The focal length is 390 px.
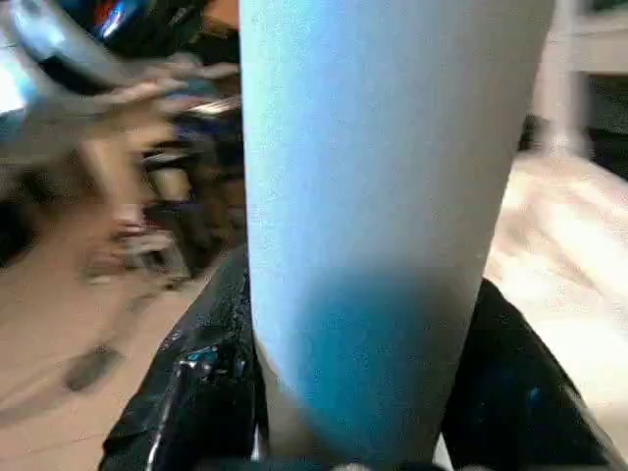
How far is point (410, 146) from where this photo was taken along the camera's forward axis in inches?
2.07

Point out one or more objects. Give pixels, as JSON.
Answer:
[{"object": "leg", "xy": [384, 195]}]
